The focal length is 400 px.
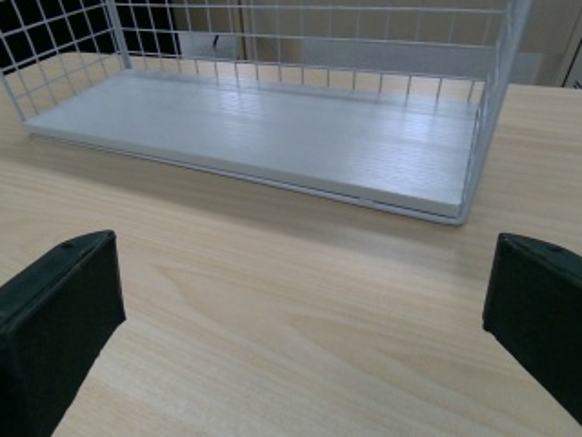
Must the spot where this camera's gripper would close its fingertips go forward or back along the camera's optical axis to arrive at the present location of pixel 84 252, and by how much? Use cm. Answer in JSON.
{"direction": "back", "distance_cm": 3.5}

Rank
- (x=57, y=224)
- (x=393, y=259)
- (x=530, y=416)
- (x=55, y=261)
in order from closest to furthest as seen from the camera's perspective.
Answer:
(x=55, y=261) < (x=530, y=416) < (x=393, y=259) < (x=57, y=224)

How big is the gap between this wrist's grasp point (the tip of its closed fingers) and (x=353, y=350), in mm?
95

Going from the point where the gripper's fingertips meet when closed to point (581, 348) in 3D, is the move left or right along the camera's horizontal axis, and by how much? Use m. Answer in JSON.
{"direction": "right", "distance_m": 0.051}

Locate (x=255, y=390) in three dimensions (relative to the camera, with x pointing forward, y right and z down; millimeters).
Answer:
(172, -16, 75)

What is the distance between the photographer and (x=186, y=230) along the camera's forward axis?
25.6cm

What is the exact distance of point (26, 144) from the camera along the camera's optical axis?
364 mm

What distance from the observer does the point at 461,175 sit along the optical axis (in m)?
0.276

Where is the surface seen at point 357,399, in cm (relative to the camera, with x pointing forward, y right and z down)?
(16.8, 2.8, 7.6)

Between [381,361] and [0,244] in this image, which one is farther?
[0,244]

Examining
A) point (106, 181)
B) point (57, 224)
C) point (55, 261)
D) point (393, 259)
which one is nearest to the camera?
point (55, 261)

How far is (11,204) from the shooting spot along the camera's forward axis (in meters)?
0.287

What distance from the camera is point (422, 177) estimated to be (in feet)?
0.910

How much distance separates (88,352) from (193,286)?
0.142 metres

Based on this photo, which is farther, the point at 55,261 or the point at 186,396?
the point at 186,396

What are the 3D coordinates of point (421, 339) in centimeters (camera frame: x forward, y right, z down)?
(18.9, 6.1, 5.7)

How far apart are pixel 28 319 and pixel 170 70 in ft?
1.616

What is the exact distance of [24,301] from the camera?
60 millimetres

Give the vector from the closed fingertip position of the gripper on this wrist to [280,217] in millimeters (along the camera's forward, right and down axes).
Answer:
(149, -8, -7)

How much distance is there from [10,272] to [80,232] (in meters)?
0.048

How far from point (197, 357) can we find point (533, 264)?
0.149m

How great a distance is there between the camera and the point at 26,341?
5.8 centimetres

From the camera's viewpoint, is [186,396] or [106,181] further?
[106,181]

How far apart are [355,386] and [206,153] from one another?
21.6 centimetres

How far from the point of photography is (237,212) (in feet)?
0.881

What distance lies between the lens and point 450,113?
354 mm

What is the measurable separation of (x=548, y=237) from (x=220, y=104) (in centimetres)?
29.8
